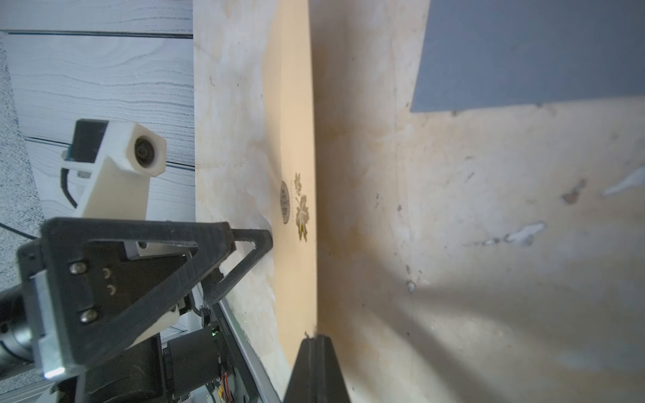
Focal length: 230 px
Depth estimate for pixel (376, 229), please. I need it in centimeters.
Relative to the camera, pixel (376, 229) sits at a depth of 10.2 centimeters.

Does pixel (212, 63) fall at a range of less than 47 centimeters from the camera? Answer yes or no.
Yes

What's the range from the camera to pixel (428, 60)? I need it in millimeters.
The estimated depth of pixel (428, 60) from the camera is 78 millimeters.

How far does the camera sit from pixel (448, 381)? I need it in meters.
Along the camera's viewing axis, pixel (448, 381) is 0.083 meters out.

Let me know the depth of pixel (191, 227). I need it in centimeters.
Relative to the camera, pixel (191, 227) sits at a depth of 11.5 centimeters.

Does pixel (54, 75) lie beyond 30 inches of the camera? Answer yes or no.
No

